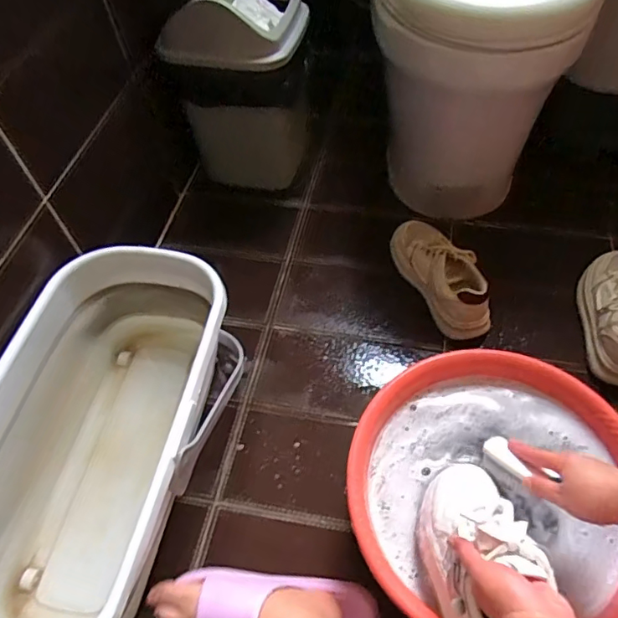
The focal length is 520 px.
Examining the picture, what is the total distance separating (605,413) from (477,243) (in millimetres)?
449

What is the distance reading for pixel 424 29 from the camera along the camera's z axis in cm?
68.3

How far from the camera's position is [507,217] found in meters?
1.017

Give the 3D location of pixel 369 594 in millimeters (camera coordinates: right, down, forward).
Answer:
(76, 356, 641)

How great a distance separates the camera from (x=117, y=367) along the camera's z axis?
33.23 inches

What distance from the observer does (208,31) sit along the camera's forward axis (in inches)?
34.55

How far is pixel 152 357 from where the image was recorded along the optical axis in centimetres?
85.8

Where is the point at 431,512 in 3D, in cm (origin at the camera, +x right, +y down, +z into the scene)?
(13.9, 23.1, 58.1)

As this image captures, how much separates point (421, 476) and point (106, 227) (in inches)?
34.59

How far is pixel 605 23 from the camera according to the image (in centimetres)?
87.3

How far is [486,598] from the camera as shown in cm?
43.6

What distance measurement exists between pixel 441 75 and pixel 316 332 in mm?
444

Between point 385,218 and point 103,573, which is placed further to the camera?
point 385,218

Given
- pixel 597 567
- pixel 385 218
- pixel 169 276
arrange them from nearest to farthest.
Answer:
1. pixel 597 567
2. pixel 169 276
3. pixel 385 218

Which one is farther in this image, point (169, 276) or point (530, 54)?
point (169, 276)

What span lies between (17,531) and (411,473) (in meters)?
0.520

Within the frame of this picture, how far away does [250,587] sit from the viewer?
621mm

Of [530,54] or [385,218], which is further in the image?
[385,218]

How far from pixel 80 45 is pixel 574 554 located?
1.062m

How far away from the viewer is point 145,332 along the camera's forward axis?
33.33 inches

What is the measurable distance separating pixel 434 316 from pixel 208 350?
41.0 centimetres

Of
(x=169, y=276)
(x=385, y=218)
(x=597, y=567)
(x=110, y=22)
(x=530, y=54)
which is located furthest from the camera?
(x=385, y=218)

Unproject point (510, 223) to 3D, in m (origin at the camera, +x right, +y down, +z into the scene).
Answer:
(0.398, -0.169, 1.007)
